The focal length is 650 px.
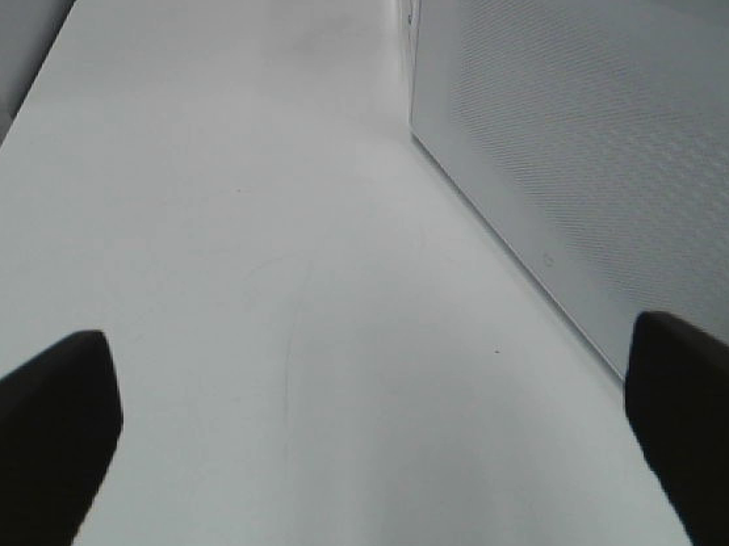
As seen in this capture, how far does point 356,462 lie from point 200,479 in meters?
0.089

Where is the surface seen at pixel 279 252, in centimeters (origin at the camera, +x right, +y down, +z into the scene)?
(-6.3, -1.5, 47.5)

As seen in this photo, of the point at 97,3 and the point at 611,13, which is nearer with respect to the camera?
the point at 611,13

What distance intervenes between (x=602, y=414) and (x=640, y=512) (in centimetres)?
5.8

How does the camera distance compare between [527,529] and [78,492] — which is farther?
[527,529]

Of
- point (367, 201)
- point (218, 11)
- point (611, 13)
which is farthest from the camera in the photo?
point (218, 11)

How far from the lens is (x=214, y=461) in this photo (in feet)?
1.267

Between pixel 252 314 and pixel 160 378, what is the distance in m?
0.070

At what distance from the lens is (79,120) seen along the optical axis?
561 millimetres

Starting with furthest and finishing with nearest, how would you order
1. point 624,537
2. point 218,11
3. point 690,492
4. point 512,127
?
point 218,11
point 512,127
point 624,537
point 690,492

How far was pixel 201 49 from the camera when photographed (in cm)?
62.3

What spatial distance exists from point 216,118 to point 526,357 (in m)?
0.332

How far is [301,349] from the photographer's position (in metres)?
0.429

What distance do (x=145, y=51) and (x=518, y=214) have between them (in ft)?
1.323

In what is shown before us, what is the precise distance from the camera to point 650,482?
0.380 meters

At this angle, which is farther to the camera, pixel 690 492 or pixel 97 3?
pixel 97 3

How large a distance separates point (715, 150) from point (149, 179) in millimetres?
405

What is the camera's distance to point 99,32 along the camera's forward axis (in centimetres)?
63.9

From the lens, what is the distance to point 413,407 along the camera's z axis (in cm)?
40.5

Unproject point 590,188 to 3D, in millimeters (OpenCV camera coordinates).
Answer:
(126, -47, 360)

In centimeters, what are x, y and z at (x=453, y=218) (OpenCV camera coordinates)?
(6.9, -4.2, 49.5)

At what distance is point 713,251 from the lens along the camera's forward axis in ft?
0.978

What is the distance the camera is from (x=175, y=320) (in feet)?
1.449
